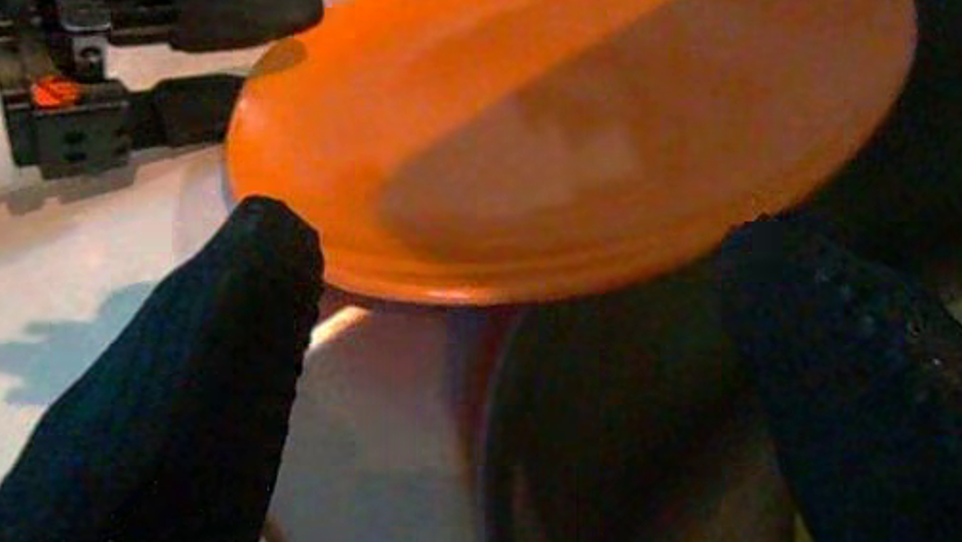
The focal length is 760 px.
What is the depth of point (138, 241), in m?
0.252
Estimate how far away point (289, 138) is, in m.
0.252
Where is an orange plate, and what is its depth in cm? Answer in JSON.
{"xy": [556, 125], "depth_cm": 23.2}
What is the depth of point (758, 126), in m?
0.201
